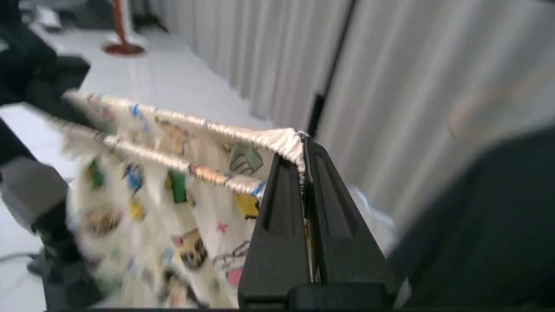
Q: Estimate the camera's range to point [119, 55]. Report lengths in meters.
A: 2.63
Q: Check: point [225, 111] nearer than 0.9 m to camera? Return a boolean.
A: false
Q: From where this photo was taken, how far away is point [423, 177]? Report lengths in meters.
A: 1.26
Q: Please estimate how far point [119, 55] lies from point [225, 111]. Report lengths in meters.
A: 1.33
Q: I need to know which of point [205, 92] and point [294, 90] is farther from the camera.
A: point [205, 92]
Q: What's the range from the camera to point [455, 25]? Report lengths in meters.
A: 1.02
